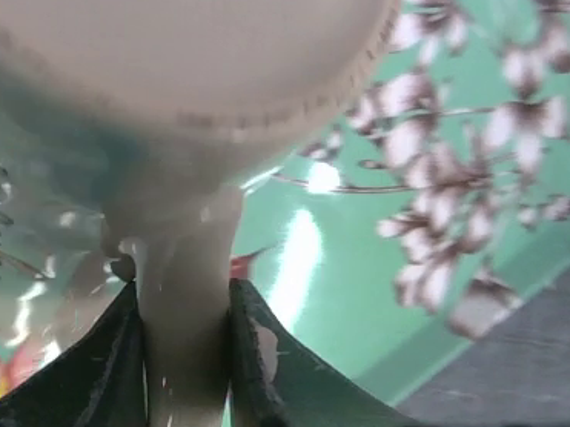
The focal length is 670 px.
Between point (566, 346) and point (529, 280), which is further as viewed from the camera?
point (566, 346)

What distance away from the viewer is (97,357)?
0.097 m

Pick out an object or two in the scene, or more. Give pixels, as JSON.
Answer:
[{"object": "mug", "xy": [119, 42]}]

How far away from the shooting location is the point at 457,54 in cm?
30.0

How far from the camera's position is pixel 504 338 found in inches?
14.34

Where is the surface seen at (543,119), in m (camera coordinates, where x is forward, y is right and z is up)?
(0.334, 0.121, 0.045)

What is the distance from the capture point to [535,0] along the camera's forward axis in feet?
1.032

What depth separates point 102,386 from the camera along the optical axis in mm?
85

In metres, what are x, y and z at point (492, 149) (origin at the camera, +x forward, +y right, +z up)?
(0.323, 0.094, 0.030)

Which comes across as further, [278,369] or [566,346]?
[566,346]

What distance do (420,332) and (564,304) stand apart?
102 mm

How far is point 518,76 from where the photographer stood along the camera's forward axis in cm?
32.0

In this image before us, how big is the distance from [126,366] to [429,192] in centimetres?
23.6

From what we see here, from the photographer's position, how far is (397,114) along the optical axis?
291 millimetres

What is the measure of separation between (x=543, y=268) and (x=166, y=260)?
0.879 ft

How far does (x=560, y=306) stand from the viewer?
379 millimetres

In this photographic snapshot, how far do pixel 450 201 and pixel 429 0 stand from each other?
0.297 feet

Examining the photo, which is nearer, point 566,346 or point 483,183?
point 483,183
